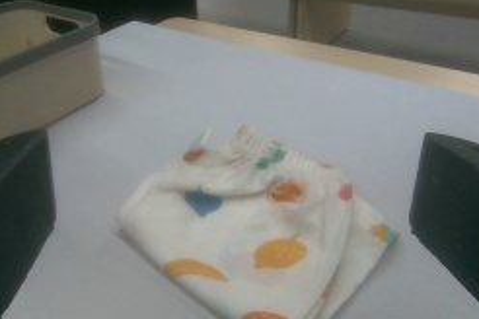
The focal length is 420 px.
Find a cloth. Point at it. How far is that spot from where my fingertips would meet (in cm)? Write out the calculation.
Where the fingertips would meet: at (225, 145), depth: about 11.2 cm
Cloth: at (248, 218), depth: about 30.2 cm
Forward = object depth - fingertip depth = 30.2 - 11.2 = 19.0 cm
Right of the fingertips: about 3.1 cm
Down from the fingertips: about 6.4 cm
Total distance = sqrt(forward^2 + right^2 + down^2) = sqrt(19.0^2 + 3.1^2 + 6.4^2) = 20.3 cm
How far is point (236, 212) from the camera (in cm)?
30.8
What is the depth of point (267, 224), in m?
0.29
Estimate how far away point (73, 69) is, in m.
0.45
